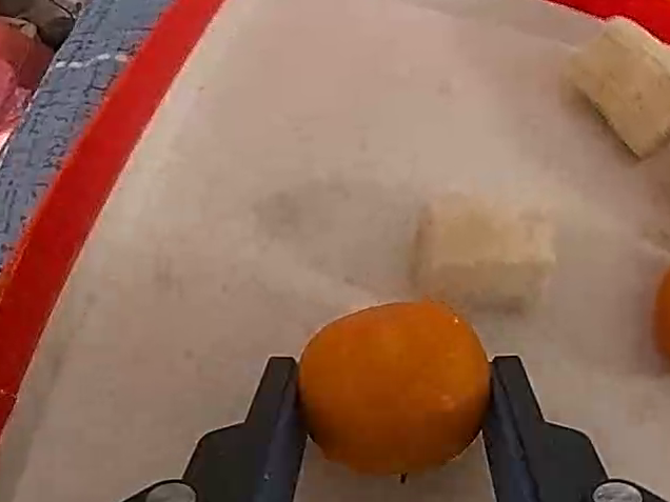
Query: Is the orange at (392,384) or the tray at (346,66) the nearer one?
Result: orange
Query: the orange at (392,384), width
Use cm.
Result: 3.3
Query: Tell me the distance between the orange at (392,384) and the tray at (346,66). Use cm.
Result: 10.0
